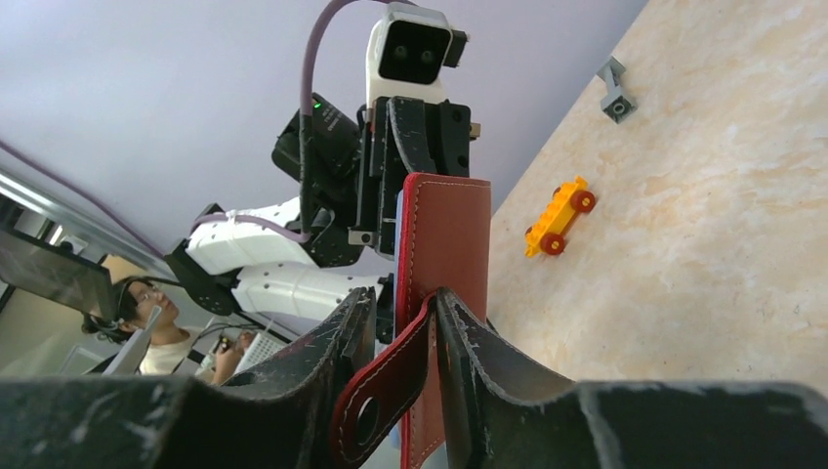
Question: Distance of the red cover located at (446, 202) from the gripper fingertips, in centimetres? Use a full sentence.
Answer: The gap between the jaw tips and the red cover located at (446, 202) is about 3.6 centimetres.

